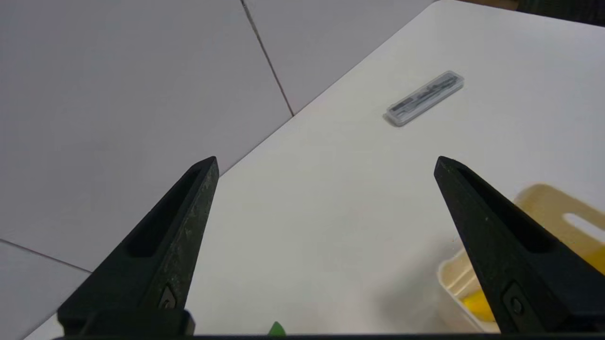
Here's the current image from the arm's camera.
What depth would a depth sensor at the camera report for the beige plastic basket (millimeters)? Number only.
230
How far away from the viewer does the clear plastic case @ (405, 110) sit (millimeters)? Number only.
464
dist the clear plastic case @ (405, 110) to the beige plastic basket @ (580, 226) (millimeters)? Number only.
276
